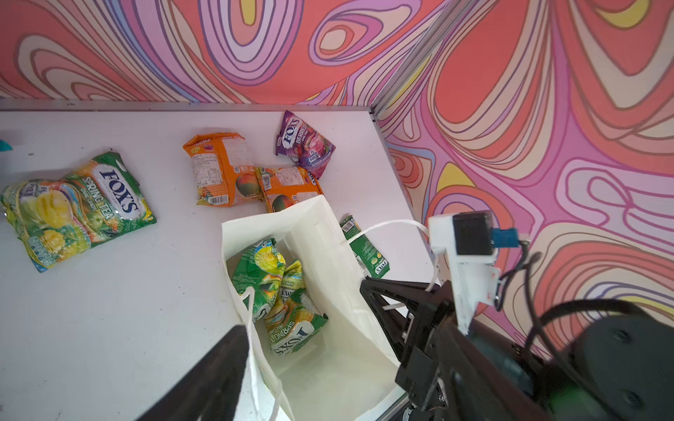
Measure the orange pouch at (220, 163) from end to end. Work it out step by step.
Real size ≈ 14.9 cm
Edges: (213, 133), (231, 206)
Size in the image = √((231 − 213)² + (206 − 133)²) = 75 px
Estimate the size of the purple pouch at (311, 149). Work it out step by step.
Real size ≈ 13.9 cm
Edges: (280, 130), (329, 160)
Size in the image = √((329 − 280)² + (160 − 130)²) = 57 px
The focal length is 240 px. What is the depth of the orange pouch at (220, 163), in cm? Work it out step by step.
Depth = focal length × real size ÷ size in the image = 240 × 14.9 ÷ 75 = 47.7 cm
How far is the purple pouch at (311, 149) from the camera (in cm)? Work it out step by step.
Depth = focal length × real size ÷ size in the image = 240 × 13.9 ÷ 57 = 58.5 cm
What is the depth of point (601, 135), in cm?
41.5
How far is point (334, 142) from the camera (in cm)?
68.2
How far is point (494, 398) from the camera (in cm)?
6.2
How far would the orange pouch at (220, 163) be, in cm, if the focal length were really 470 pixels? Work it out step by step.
Depth = focal length × real size ÷ size in the image = 470 × 14.9 ÷ 75 = 93.4 cm
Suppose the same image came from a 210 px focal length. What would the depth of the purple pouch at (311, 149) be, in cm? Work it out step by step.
Depth = focal length × real size ÷ size in the image = 210 × 13.9 ÷ 57 = 51.2 cm
